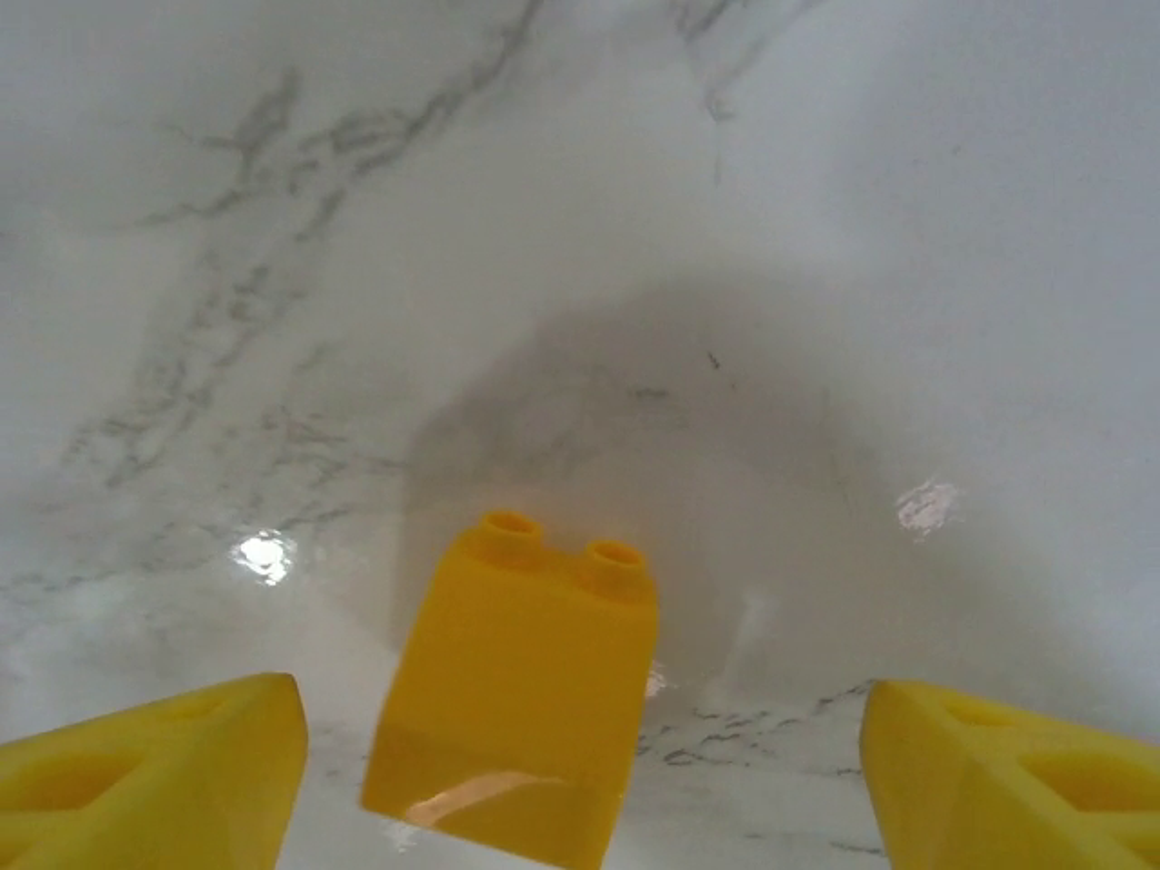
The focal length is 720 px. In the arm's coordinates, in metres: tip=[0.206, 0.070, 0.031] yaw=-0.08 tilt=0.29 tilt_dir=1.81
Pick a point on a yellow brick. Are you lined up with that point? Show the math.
Yellow brick: pixel (513, 700)
Going straight down, the gripper lands at: (584, 716)
Offset right in the image ≈ -0.008 m
Offset up in the image ≈ 0.003 m
Image right, in the arm's axes = (cos(yaw), sin(yaw)) = (cos(-0.08), sin(-0.08)) = (0.997, -0.080)
Image up, in the arm's axes = (-sin(yaw), cos(yaw)) = (0.080, 0.997)
Move = offset right · image right + offset up · image up = -0.008 · (0.997, -0.080) + 0.003 · (0.080, 0.997) = (-0.008, 0.004) m
New position = tip + move = (0.206, 0.070) + (-0.008, 0.004) = (0.198, 0.074) m
Length of the move = √((-0.008)² + 0.004²) = 0.009 m
Lined up (within 0.02 m)? 0.009 < 0.02, so yes
